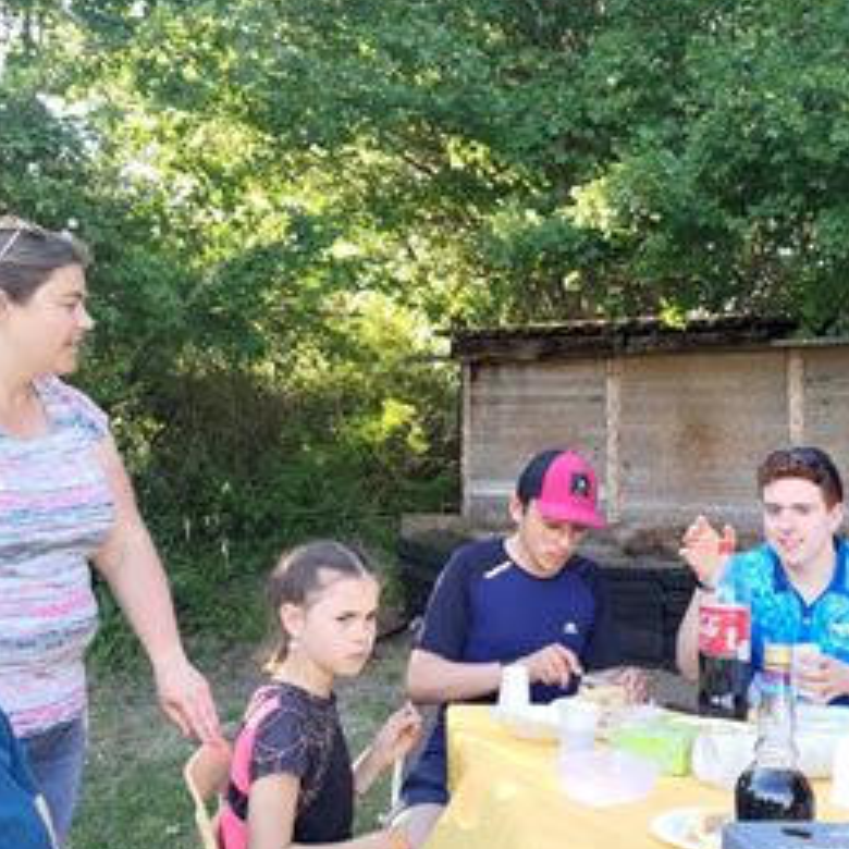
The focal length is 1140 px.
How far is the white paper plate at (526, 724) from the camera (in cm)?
266.7
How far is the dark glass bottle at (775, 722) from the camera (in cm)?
186.1
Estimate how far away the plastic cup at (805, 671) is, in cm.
270.3
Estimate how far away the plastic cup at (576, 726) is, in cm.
238.5
